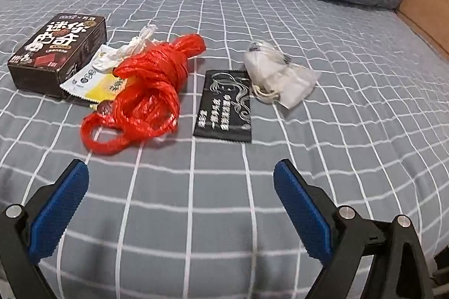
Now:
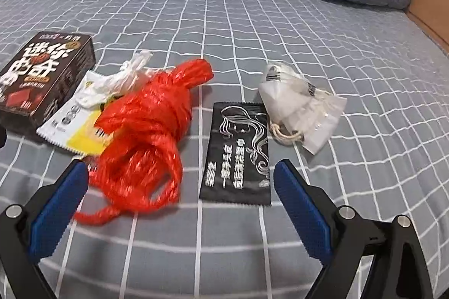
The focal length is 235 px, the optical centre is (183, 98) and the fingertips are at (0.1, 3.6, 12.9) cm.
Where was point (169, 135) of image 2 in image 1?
[170, 84]
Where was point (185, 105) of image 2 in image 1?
[183, 64]
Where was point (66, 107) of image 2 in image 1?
[84, 71]
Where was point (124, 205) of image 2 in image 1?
[133, 134]
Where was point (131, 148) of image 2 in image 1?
[140, 94]
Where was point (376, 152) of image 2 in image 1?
[349, 117]
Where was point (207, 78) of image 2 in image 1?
[201, 49]
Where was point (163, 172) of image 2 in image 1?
[164, 112]
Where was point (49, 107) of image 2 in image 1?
[70, 69]
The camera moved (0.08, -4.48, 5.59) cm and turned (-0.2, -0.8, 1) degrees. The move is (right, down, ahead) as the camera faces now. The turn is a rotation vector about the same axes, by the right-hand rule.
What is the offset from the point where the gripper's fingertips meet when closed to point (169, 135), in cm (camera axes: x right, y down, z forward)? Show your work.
Match in image 1: (170, 84)
Lens distortion: small
With the camera's turn undone = (170, 84) rotated by (0.2, 0.8, -1) degrees = (173, 83)
Parallax in y = 83 − 135 = -52 px
Pixels from centre = 83 − 98 = -15 px
Depth = (focal length × move down − pixels from centre × move ahead) ÷ parallax = (235 × (-4.48) − (-15) × 5.59) ÷ (-52) = (-1052.8 − (-83.85)) ÷ (-52) = -968.95 ÷ (-52) = 18.6 cm
Right of the camera = (x − centre x) × depth ÷ focal length = (169 − 183) × 18.6 ÷ 235 = -1.1 cm
Down from the camera = (y − centre y) × depth ÷ focal length = (135 − 98) × 18.6 ÷ 235 = 2.9 cm
From the fingertips = (right, down, depth) − fingertips = (-1.1, 2.9, 18.6) − (0.1, 3.6, 12.9) = (-1.2, -0.7, 5.7) cm
Is that point where the fingertips would close? no
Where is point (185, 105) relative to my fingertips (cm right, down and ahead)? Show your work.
Match in image 1: (183, 64)
Lens distortion: small
With the camera's turn undone = (183, 64) rotated by (0.2, 0.8, -1) degrees = (186, 63)
Parallax in y = 63 − 105 = -42 px
Pixels from centre = 63 − 98 = -35 px
Depth = (focal length × move down − pixels from centre × move ahead) ÷ parallax = (235 × (-4.48) − (-35) × 5.59) ÷ (-42) = (-1052.8 − (-195.65)) ÷ (-42) = -857.15 ÷ (-42) = 20.4 cm
Right of the camera = (x − centre x) × depth ÷ focal length = (185 − 183) × 20.4 ÷ 235 = 0.2 cm
Down from the camera = (y − centre y) × depth ÷ focal length = (105 − 98) × 20.4 ÷ 235 = 0.6 cm
From the fingertips = (right, down, depth) − fingertips = (0.2, 0.6, 20.4) − (0.1, 3.6, 12.9) = (0.1, -3.0, 7.5) cm
Is that point where the fingertips would close? no
